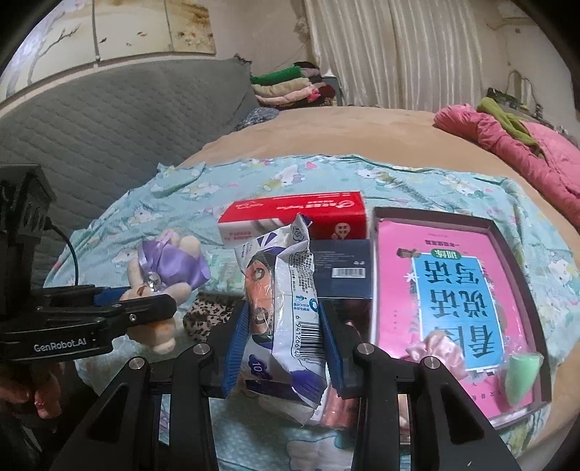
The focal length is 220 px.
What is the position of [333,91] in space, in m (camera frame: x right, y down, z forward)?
(0.521, -1.712, 1.979)

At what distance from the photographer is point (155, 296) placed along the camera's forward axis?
0.449 ft

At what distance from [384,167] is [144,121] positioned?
0.879 metres

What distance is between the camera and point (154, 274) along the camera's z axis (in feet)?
0.497

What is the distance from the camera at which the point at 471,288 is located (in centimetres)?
20.6

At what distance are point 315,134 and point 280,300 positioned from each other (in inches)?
33.10

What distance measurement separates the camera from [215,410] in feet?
0.536

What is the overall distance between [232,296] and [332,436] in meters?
0.179

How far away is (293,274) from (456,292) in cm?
22.3

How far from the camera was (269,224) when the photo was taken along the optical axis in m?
0.247

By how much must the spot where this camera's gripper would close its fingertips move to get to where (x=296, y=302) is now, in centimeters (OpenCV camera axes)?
(0.4, -1.0, -2.0)

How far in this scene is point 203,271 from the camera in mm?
172

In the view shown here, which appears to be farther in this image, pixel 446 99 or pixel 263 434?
pixel 446 99

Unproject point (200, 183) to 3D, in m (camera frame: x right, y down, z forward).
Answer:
(-0.246, -0.186, 0.592)

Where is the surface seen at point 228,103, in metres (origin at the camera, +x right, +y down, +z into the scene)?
(-0.371, -0.926, 1.187)

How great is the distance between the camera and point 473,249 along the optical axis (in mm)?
249

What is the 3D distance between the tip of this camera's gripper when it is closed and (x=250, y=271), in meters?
0.032

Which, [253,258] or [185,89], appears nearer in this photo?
[253,258]

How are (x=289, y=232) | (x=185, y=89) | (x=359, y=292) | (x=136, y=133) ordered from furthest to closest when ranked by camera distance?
(x=185, y=89) > (x=136, y=133) > (x=359, y=292) > (x=289, y=232)

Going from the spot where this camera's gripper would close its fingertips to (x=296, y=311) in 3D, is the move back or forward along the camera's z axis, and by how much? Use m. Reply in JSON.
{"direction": "back", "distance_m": 0.023}

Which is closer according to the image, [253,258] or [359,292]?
[253,258]

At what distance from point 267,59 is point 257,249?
2870mm

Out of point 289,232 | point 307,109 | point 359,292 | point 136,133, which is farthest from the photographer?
point 307,109

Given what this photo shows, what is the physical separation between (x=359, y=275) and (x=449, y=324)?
12.6 cm

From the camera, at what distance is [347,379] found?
6.6 centimetres

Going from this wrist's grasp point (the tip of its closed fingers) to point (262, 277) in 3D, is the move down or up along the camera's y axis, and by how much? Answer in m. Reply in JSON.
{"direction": "up", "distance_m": 0.021}

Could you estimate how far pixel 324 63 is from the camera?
74.85 inches
